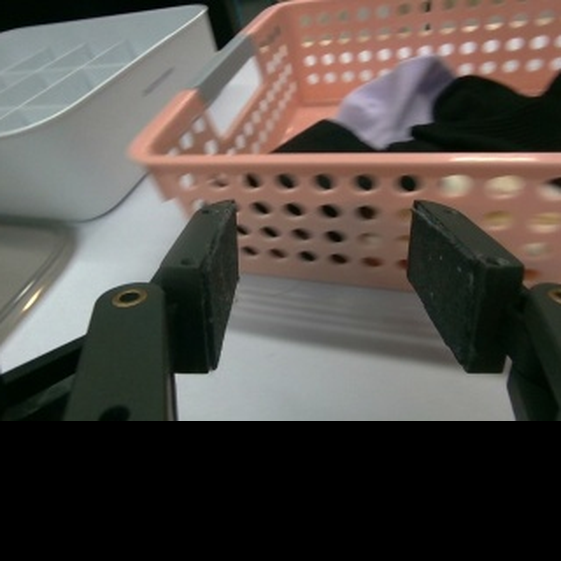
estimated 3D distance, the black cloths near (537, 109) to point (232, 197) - 7 inches
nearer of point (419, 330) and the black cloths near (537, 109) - Point (419, 330)
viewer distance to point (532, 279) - 5 inches
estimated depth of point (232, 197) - 6 inches
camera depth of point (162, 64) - 12 inches
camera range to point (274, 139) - 11 inches
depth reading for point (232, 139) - 9 inches
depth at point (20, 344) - 8 inches
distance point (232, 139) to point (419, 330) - 6 inches
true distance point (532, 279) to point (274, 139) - 8 inches
